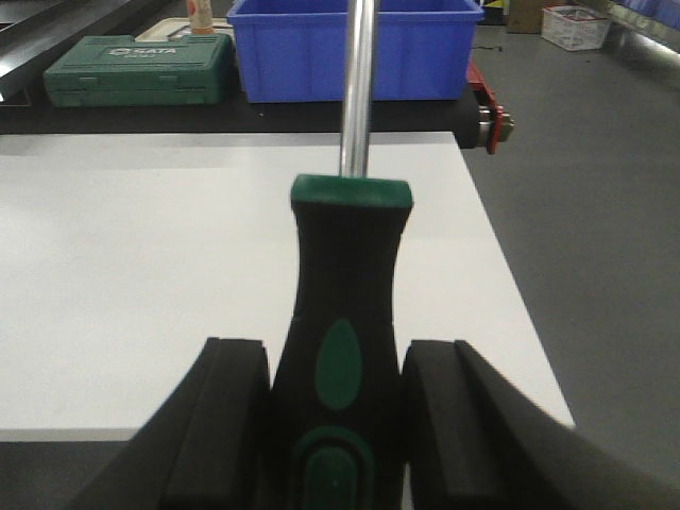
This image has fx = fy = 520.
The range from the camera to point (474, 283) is 673 mm.
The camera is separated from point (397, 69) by 1036 mm.
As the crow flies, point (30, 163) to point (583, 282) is 1662 mm.
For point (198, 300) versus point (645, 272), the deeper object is point (645, 272).
